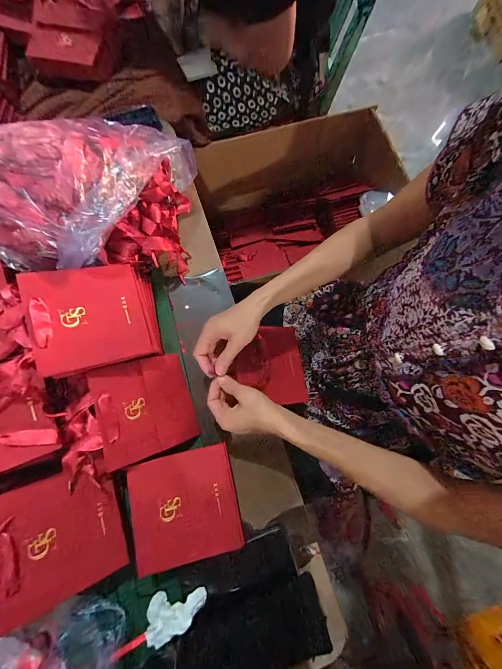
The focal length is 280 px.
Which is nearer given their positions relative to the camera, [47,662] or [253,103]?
[47,662]

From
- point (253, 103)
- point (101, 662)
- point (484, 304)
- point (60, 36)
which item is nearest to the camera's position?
point (484, 304)

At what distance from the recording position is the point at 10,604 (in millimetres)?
321

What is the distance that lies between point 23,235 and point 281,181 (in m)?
0.697

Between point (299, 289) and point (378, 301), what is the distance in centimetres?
11.3

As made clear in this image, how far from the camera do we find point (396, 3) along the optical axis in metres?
1.295

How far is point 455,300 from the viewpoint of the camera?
259mm

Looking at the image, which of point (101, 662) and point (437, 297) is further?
point (101, 662)

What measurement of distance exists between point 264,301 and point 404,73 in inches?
57.86

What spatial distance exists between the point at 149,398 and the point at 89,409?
79mm

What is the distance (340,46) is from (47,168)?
82.8 cm

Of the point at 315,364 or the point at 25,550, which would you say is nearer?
the point at 25,550

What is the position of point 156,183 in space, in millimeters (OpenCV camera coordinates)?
(-160, -255, 477)

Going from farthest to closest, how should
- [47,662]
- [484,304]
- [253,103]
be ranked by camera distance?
[253,103]
[47,662]
[484,304]

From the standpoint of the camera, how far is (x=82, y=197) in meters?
0.374

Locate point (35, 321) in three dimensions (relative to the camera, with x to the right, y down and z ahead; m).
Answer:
(-0.275, -0.016, 0.361)

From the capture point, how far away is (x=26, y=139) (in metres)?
0.385

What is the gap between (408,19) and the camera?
1325 mm

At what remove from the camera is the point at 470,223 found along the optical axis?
0.802 feet

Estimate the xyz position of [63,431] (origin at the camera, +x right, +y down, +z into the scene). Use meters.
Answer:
(-0.261, 0.135, 0.394)

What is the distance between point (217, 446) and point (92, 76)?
786 millimetres

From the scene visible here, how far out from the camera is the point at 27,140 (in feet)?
1.259

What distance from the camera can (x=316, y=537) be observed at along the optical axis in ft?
1.460
